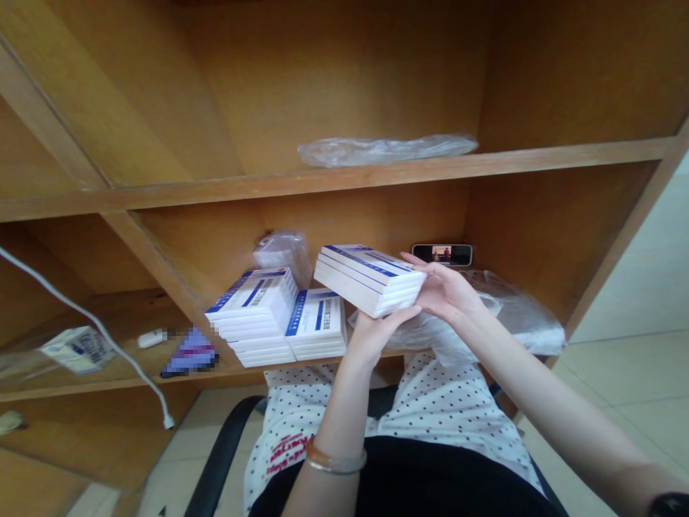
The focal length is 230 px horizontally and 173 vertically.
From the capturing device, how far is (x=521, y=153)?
8.15 inches

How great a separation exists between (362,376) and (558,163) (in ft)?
1.140

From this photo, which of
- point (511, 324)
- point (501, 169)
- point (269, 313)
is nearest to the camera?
point (501, 169)

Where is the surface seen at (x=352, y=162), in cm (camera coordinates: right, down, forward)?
(1.1, -16.5, 30.9)

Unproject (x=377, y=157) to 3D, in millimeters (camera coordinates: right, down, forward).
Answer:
(43, -171, 300)

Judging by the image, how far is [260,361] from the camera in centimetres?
35.7

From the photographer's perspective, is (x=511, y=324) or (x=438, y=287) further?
(x=511, y=324)

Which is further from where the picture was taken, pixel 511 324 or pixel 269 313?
pixel 511 324

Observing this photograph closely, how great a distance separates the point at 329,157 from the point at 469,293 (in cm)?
27.7

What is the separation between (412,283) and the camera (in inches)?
11.35

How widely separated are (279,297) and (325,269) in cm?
8.5

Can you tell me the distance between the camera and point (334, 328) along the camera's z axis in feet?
1.098

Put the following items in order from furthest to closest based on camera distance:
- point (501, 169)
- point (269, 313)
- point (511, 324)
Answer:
point (511, 324)
point (269, 313)
point (501, 169)

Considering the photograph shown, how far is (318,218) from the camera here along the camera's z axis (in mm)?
604

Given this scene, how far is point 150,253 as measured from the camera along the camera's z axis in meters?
0.251

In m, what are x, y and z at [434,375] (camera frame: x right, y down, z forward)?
(0.180, 0.308, 0.450)

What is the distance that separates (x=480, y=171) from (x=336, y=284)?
0.240 metres

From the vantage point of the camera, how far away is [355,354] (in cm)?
25.5

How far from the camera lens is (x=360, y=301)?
0.961 feet

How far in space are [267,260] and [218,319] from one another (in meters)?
0.208

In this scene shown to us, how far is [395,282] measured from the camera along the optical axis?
0.261m

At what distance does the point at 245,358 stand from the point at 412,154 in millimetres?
434
